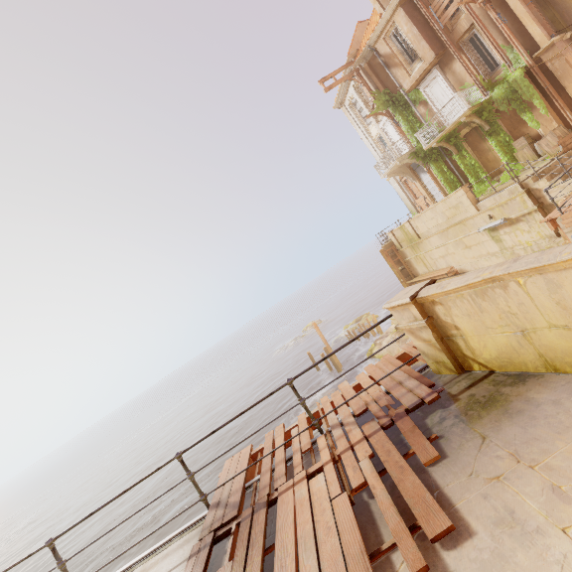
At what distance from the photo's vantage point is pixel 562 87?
15.5 metres

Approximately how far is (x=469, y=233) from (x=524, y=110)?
7049mm

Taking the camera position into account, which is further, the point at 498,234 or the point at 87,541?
the point at 87,541

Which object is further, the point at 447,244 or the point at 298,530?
the point at 447,244

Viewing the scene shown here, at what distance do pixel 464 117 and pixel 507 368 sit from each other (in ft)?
63.9

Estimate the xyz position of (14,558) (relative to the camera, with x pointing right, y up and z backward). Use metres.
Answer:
(-37.41, -37.46, -44.21)

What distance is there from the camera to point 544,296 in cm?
290

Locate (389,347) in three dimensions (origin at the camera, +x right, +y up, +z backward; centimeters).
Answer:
(818, -480, -2541)

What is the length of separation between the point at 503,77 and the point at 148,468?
56.2m

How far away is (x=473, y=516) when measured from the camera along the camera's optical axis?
2.41 meters

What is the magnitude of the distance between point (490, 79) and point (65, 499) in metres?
89.9

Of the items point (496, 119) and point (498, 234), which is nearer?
point (498, 234)

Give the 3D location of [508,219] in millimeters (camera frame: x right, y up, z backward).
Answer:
(10378, 3091, -14903)

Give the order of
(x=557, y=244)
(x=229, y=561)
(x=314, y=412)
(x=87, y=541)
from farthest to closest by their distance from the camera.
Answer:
(x=87, y=541)
(x=557, y=244)
(x=314, y=412)
(x=229, y=561)

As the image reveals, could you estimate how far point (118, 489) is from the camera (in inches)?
1763

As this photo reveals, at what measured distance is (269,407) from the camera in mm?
37113

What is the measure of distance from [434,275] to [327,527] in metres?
20.3

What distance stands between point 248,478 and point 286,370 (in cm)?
4544

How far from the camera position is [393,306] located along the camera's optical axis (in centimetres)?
448

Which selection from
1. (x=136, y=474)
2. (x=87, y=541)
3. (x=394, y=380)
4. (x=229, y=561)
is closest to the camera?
(x=229, y=561)

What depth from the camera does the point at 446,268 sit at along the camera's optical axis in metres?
20.6

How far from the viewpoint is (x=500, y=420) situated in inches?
122

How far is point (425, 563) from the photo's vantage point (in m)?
2.22
